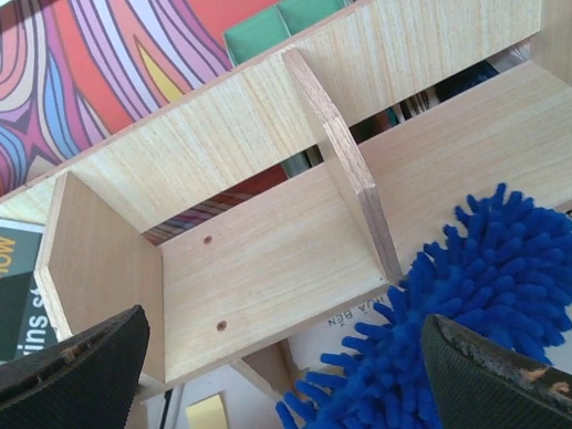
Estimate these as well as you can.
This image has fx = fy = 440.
Operator: Quick check: fingertips to the bookshelf near column 551, row 127, along the approach axis, how far?
Robot: About 203 millimeters
Operator: How far is the bookshelf near column 551, row 127 laterally from where the fingertips are?
Robot: 191 millimeters right
